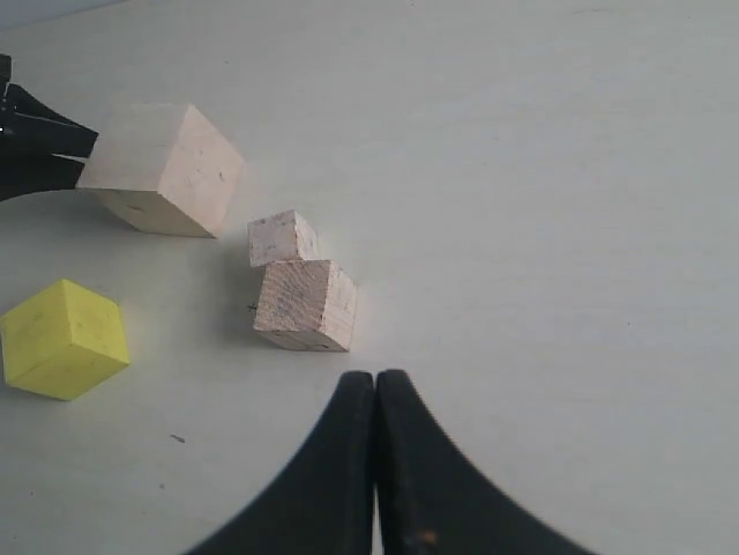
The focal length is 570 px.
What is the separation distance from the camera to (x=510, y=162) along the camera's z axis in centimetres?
41.4

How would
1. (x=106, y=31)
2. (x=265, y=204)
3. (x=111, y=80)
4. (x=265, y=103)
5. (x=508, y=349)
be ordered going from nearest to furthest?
1. (x=508, y=349)
2. (x=265, y=204)
3. (x=265, y=103)
4. (x=111, y=80)
5. (x=106, y=31)

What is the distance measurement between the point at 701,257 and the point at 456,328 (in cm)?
15.2

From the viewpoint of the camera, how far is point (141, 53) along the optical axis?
24.51 inches

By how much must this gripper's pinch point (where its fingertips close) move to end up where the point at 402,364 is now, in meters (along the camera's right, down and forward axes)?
(0.021, 0.039, 0.257)

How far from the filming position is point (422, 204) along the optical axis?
42.4 cm

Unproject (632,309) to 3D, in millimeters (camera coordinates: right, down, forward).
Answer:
(158, 32, 344)

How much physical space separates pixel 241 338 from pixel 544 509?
0.235 metres

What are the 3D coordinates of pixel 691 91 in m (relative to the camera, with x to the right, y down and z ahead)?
(0.219, -0.111, 0.390)

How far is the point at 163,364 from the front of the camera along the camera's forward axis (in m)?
0.443

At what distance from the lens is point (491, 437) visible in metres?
0.340

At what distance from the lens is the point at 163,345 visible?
45.1cm

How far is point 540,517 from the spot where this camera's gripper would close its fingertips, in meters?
0.243

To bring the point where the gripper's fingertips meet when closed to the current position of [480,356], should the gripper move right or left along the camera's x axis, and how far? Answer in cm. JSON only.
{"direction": "right", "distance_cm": 7.0}

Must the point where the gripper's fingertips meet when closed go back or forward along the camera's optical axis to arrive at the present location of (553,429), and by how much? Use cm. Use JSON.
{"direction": "forward", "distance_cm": 21.1}

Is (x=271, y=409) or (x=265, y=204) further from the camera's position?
(x=265, y=204)

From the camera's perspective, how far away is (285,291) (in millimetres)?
375

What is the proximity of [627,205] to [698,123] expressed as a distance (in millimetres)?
74

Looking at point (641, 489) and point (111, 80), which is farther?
point (111, 80)

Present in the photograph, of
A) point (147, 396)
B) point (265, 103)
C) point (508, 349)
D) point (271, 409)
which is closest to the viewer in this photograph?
point (508, 349)

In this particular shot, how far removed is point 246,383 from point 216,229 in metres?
0.135

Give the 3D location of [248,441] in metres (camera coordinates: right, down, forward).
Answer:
(-0.082, 0.128, 0.393)

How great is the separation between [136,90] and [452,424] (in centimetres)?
47.1

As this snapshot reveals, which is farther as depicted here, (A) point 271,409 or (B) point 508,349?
(A) point 271,409

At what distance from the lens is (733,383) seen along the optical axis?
311 millimetres

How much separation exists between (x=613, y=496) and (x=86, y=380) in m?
0.377

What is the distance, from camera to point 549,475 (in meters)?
0.322
